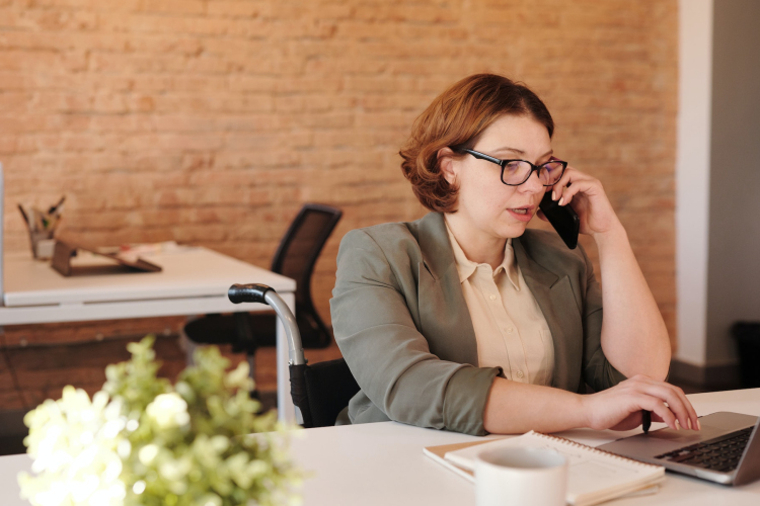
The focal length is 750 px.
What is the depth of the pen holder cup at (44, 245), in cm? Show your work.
Endpoints: (42, 231), (42, 260)
Real size ≈ 11.9 cm
Size in the image = 260 − 231 = 29 px
Depth = focal length × real size ÷ size in the image = 750 × 11.9 ÷ 29 = 307.8 cm
